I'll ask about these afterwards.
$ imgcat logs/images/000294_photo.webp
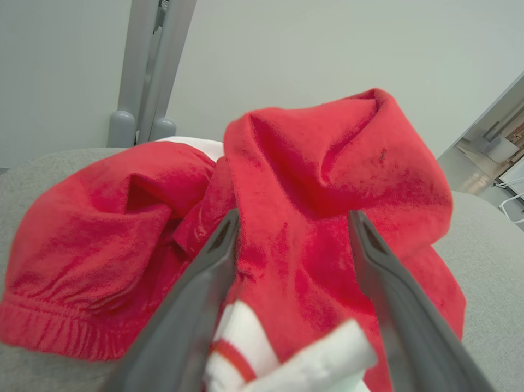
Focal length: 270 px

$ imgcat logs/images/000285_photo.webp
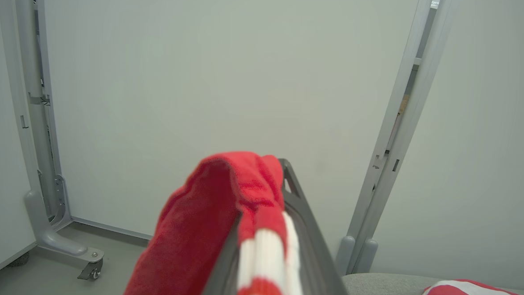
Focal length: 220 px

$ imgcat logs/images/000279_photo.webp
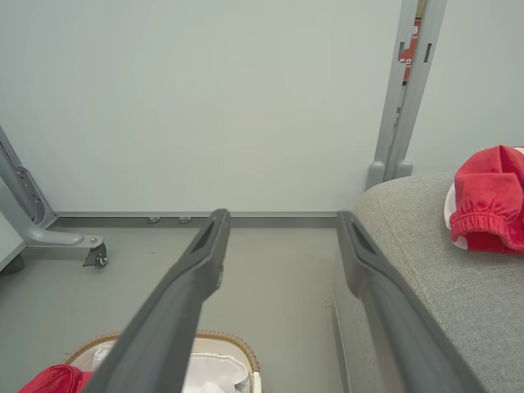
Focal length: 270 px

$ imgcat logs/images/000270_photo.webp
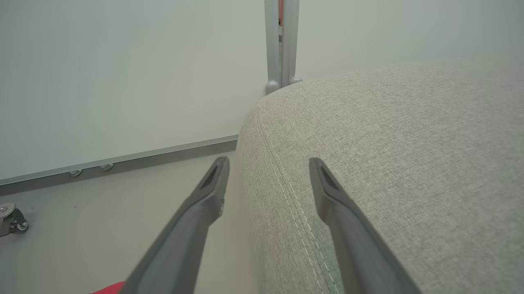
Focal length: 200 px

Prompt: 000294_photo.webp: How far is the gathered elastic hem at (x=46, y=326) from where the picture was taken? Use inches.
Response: 4.2 inches.

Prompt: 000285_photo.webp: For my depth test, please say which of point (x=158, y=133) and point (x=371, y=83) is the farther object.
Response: That's point (x=158, y=133).

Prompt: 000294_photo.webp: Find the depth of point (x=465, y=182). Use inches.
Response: Depth: 95.0 inches.

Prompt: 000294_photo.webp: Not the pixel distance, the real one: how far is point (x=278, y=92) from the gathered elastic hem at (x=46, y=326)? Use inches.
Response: About 21.5 inches apart.

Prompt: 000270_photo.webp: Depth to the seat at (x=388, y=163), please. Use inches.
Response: Approximately 5.8 inches.

